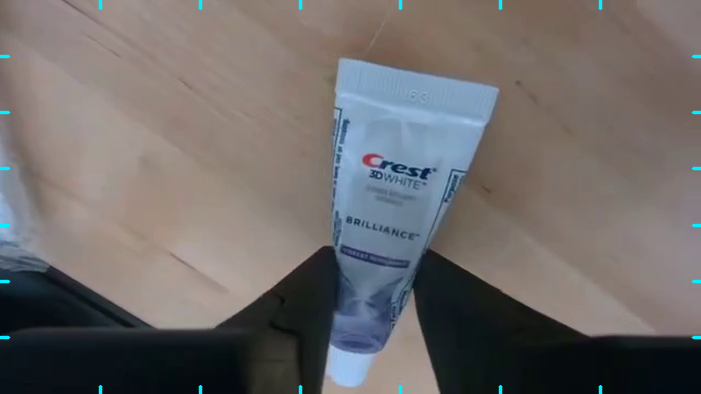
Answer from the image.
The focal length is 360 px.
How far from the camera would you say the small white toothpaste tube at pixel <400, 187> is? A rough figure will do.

9 cm

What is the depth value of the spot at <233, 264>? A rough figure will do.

13 cm

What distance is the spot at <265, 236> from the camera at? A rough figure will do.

12 cm

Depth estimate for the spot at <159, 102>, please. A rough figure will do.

10 cm

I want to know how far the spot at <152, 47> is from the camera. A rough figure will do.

10 cm

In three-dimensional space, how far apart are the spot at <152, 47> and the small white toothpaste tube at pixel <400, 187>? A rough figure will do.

8 cm

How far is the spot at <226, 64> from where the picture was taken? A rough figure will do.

9 cm

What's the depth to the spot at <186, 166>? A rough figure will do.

11 cm

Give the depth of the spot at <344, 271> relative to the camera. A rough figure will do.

10 cm

